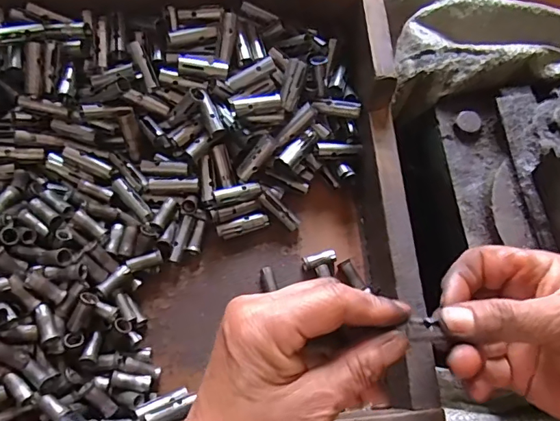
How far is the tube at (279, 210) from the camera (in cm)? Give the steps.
Opposite edges: (261, 193), (297, 228)
True size ~ 3.8 cm
Apparent size = sqrt((297 - 261)**2 + (228 - 193)**2) = 50 px
Focal length ~ 480 px
Distance = focal length * true size / apparent size = 480 * 3.8 / 50 = 36.5 cm
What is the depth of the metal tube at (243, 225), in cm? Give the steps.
Opposite edges: (217, 234), (268, 217)
True size ~ 4.1 cm
Apparent size = sqrt((268 - 217)**2 + (234 - 217)**2) = 54 px
Distance = focal length * true size / apparent size = 480 * 4.1 / 54 = 36.4 cm
